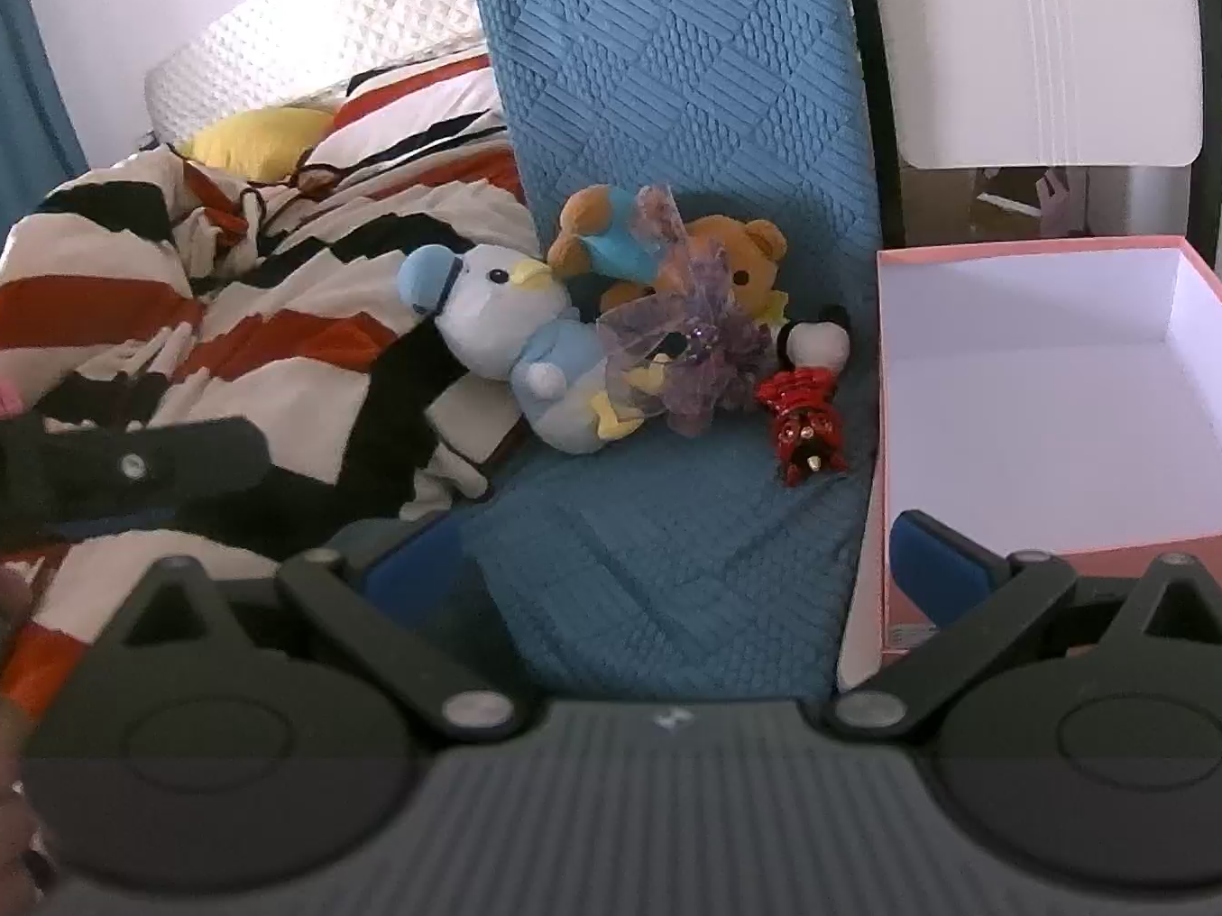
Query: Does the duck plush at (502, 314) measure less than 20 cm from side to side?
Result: yes
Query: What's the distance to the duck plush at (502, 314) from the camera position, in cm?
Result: 56.3 cm
